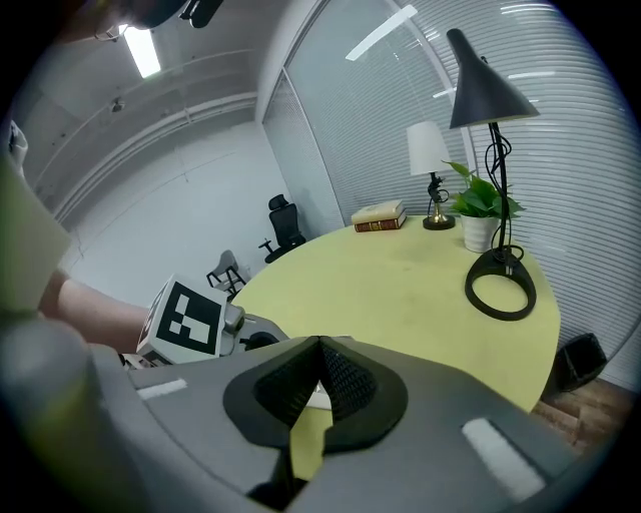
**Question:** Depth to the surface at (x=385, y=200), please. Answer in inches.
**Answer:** about 37.4 in

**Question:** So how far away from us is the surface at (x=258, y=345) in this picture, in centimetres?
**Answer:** about 17.5 cm

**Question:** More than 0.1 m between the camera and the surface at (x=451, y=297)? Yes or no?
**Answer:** yes

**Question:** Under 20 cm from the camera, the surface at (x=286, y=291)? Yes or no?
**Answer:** no

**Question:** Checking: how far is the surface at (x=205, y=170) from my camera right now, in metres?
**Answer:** about 1.804 m

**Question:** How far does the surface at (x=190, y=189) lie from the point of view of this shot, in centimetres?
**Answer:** about 176.6 cm

